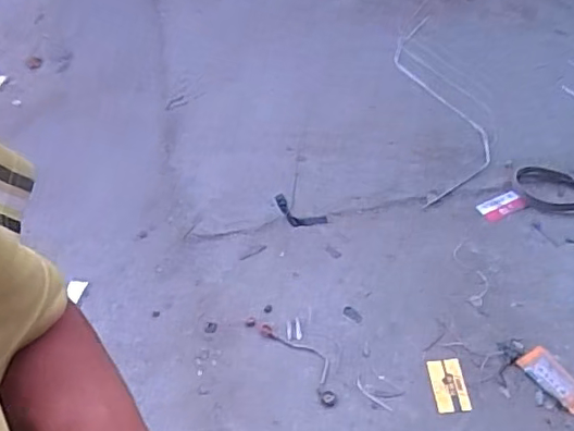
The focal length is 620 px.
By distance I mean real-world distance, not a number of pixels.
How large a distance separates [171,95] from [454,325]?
2.817ft

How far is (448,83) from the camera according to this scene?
4.643ft

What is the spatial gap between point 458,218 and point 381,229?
153 millimetres

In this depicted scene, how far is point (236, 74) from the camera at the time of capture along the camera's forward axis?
146.3 centimetres

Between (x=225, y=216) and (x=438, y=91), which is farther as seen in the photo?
(x=438, y=91)

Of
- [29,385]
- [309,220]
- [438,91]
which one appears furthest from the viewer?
[438,91]

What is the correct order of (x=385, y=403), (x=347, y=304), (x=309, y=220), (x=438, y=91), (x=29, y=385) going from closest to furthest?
(x=29, y=385), (x=385, y=403), (x=347, y=304), (x=309, y=220), (x=438, y=91)

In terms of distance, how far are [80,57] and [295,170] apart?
30.23 inches

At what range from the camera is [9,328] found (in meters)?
0.329

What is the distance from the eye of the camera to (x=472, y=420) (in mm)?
896

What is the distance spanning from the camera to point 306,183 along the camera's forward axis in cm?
124.3

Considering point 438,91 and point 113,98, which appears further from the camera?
point 113,98

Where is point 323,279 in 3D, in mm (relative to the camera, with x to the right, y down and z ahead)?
(64, 112, 1087)

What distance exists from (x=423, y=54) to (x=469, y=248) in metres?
0.589

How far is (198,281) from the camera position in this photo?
3.614 feet

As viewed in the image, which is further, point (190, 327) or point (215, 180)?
point (215, 180)

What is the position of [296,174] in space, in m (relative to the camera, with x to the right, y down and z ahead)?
(0.019, -0.083, 1.260)

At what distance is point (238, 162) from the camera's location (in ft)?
4.208

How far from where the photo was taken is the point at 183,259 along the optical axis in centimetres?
113.8

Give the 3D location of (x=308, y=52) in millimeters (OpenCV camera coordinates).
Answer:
(52, -399, 1512)

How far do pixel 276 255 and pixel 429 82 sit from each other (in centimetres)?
59.5

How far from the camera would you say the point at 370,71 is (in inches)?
58.49

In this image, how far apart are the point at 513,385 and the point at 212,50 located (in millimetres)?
1020
